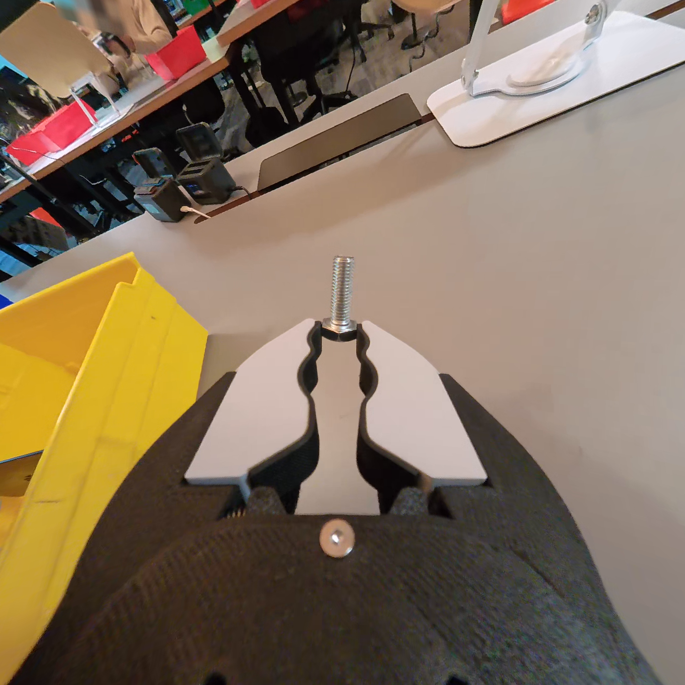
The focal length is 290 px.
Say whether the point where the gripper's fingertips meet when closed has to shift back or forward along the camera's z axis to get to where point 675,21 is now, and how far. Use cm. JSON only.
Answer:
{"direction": "forward", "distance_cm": 15.4}

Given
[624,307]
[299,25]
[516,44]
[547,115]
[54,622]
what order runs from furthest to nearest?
[299,25], [516,44], [547,115], [624,307], [54,622]

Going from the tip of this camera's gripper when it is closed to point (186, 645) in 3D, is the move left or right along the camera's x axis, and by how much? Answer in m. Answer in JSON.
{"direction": "left", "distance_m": 0.020}

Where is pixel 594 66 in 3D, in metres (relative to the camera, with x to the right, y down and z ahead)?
(0.265, -0.290, 0.302)

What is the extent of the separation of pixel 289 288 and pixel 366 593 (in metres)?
0.28

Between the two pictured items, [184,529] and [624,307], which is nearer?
[184,529]

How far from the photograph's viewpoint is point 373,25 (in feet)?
9.24

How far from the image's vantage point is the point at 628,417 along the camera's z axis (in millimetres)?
153

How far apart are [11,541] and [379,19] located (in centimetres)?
472.3

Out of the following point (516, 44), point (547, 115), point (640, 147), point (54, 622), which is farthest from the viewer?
point (516, 44)

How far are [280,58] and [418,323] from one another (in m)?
2.02

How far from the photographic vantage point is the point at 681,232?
0.625 feet

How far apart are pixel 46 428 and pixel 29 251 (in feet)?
11.32

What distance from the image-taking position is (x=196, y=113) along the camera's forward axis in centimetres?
140.9

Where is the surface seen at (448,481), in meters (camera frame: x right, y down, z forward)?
(0.023, 0.030, 0.063)

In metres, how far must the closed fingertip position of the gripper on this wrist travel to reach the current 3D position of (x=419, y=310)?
0.11

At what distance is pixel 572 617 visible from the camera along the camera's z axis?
0.136 feet

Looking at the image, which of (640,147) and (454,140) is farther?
(454,140)

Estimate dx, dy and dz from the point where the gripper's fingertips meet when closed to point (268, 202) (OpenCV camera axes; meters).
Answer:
(-0.105, -0.193, 0.271)

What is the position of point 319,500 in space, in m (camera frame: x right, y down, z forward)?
(-0.015, 0.103, 0.187)

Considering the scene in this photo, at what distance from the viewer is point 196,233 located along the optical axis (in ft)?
1.47

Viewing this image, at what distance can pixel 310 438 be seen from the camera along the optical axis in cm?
7.2

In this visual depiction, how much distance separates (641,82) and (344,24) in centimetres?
345.1

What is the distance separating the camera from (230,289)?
1.117 feet

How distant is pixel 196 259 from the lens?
1.327ft

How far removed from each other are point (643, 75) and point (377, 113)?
29.7cm

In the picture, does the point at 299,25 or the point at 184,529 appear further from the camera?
the point at 299,25
